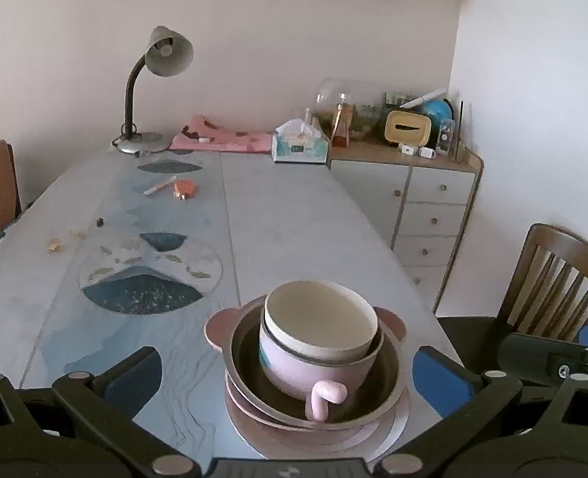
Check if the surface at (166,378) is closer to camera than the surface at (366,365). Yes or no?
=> no
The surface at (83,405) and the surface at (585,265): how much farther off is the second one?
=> about 780 millimetres
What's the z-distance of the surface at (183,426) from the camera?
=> about 374 millimetres
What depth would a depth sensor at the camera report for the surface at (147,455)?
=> about 58 millimetres
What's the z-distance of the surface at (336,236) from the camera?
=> about 799 millimetres
